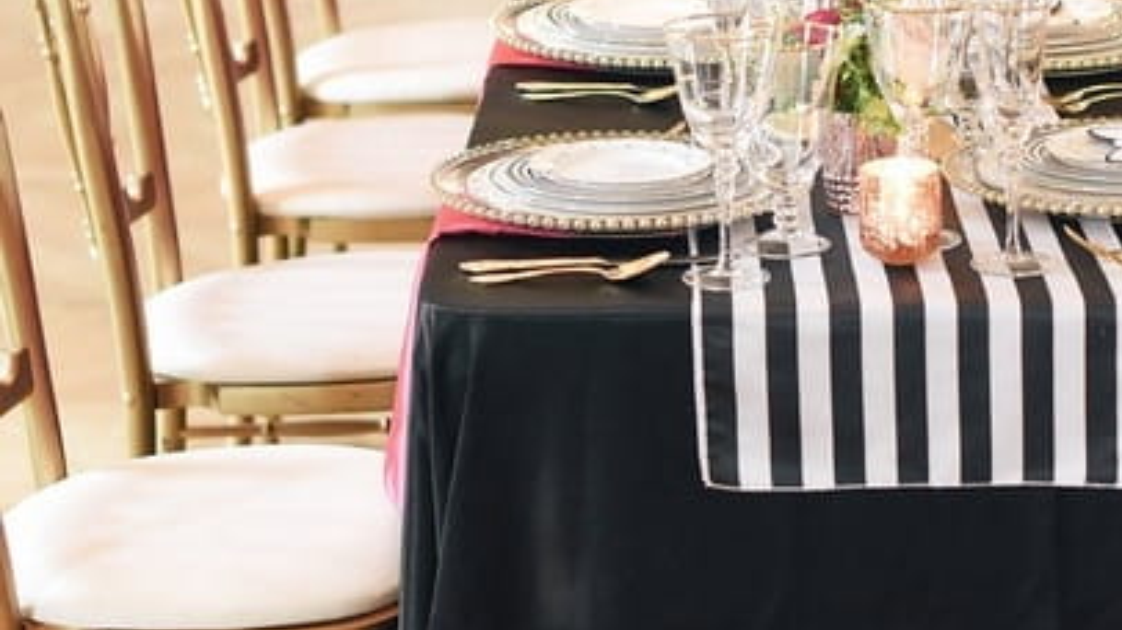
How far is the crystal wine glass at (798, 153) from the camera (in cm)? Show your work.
Endpoints: (804, 18), (793, 258)
True span ≈ 20.7 cm
Span in the image = √((804 - 793)² + (258 - 18)²) = 240 px
Focal length ≈ 3170 px
Depth = focal length · true span / span in the image = 3170 · 20.7 / 240 = 273.4 cm
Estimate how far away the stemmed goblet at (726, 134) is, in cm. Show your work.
Endpoints: (721, 11), (721, 288)
True span ≈ 23.9 cm
Span in the image = 288 - 11 = 277 px
Depth = focal length · true span / span in the image = 3170 · 23.9 / 277 = 273.5 cm
